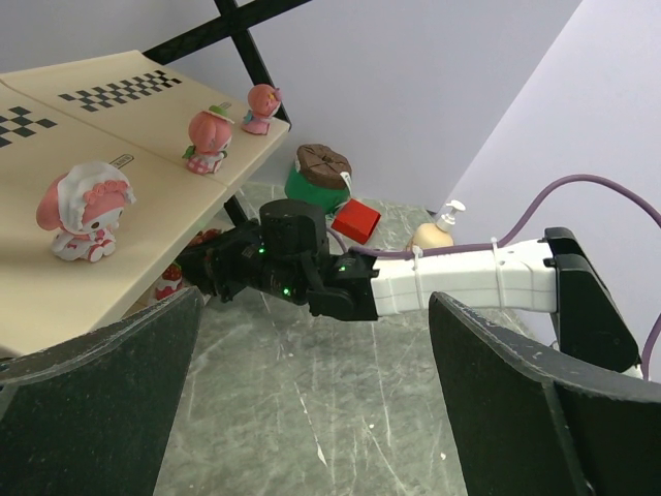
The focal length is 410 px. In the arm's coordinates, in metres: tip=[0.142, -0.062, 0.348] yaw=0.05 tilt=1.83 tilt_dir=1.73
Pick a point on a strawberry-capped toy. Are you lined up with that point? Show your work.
Strawberry-capped toy: at (210, 128)
Spot straight below the gripper: (232, 444)
Offset right in the picture ≈ -0.088 m
Offset up in the picture ≈ 0.244 m
Picture right, in the arm's axes = (cos(yaw), sin(yaw)) = (cos(0.05), sin(0.05)) = (0.999, 0.050)
Picture up, in the arm's axes = (-sin(yaw), cos(yaw)) = (-0.050, 0.999)
Move = offset right · picture right + offset up · picture up = -0.088 · (0.999, 0.050) + 0.244 · (-0.050, 0.999) = (-0.100, 0.239) m
Target = tip + move = (0.142, -0.062) + (-0.100, 0.239) = (0.042, 0.177) m
Length of the move = √((-0.100)² + 0.239²) = 0.259 m
Lined up (within 0.02 m)? 0.259 ≥ 0.02, so no
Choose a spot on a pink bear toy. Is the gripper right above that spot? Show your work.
Pink bear toy: at (84, 204)
Spot straight below the gripper: (232, 444)
Offset right in the picture ≈ -0.120 m
Offset up in the picture ≈ 0.088 m
Picture right, in the arm's axes = (cos(yaw), sin(yaw)) = (cos(0.05), sin(0.05)) = (0.999, 0.050)
Picture up, in the arm's axes = (-sin(yaw), cos(yaw)) = (-0.050, 0.999)
Move = offset right · picture right + offset up · picture up = -0.120 · (0.999, 0.050) + 0.088 · (-0.050, 0.999) = (-0.124, 0.082) m
Target = tip + move = (0.142, -0.062) + (-0.124, 0.082) = (0.018, 0.020) m
Length of the move = √((-0.124)² + 0.082²) = 0.149 m
Lined up (within 0.02 m)? 0.149 ≥ 0.02, so no
